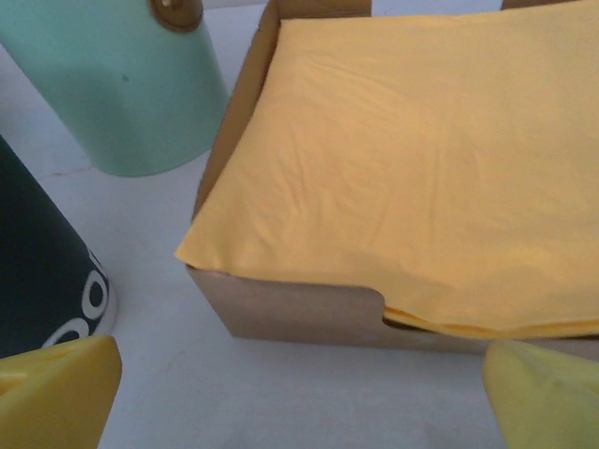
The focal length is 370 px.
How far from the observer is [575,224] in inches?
4.99

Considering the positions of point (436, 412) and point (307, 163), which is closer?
point (436, 412)

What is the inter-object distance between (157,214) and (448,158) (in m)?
0.154

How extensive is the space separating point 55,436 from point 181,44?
18.1 cm

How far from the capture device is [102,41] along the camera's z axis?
0.551 feet

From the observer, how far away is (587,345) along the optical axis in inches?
4.68

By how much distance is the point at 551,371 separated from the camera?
0.241 ft

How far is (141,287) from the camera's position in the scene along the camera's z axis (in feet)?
0.589

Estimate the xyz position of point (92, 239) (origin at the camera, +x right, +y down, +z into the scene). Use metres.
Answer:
(-0.115, 0.008, 0.203)

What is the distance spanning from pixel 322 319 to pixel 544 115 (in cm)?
13.6

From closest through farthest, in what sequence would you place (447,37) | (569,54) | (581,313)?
(581,313), (569,54), (447,37)

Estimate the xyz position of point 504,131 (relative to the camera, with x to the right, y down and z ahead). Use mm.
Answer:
(90, -41, 162)

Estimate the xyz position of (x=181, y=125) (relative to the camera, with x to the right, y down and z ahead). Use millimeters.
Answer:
(-69, -58, 215)

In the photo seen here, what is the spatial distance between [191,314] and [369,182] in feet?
0.322

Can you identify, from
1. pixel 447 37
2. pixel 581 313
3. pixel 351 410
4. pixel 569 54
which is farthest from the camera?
pixel 447 37

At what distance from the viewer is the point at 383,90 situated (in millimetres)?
189

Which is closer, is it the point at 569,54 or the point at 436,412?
the point at 436,412

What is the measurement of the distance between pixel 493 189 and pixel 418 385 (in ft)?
0.264

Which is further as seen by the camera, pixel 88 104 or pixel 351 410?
pixel 88 104

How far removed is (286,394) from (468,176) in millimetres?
113

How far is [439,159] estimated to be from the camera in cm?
15.7

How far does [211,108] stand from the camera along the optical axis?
0.747 ft

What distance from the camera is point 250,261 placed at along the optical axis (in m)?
0.120
